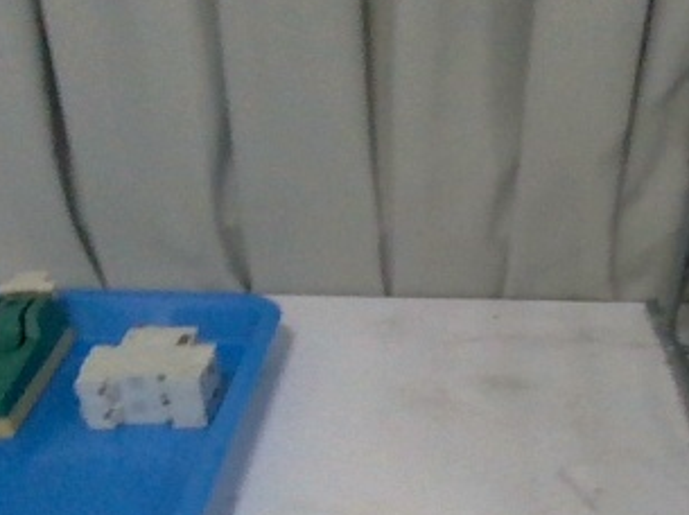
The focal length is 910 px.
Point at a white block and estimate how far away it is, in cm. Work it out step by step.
Position in the image: (147, 380)
Edges: (77, 379), (219, 376)
Size in the image = sqrt((219 - 77)^2 + (379 - 376)^2) = 142 px
Actual size ≈ 8.3 cm
Depth = focal length * actual size / size in the image = 910 * 8.3 / 142 = 53.2 cm
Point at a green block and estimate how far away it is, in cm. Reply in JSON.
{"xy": [3, 362], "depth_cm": 56.1}
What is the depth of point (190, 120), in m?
0.607
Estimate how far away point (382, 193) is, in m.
0.657
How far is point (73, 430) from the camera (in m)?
0.559
